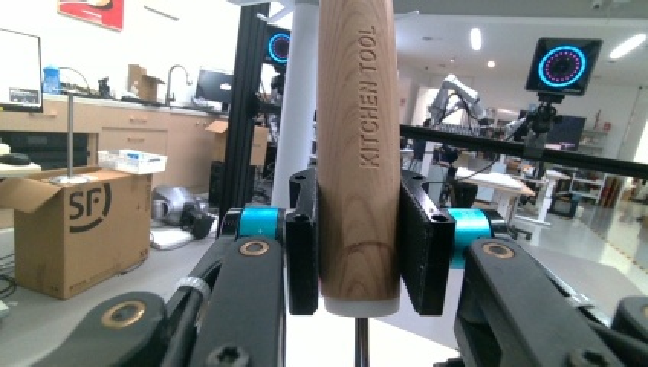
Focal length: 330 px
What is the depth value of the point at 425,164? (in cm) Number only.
365.4
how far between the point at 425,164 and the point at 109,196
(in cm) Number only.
301.7
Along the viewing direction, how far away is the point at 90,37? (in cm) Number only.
260.4
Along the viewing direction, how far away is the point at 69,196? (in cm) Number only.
135.5
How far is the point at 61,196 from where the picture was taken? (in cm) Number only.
133.2
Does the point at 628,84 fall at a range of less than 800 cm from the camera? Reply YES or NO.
YES.
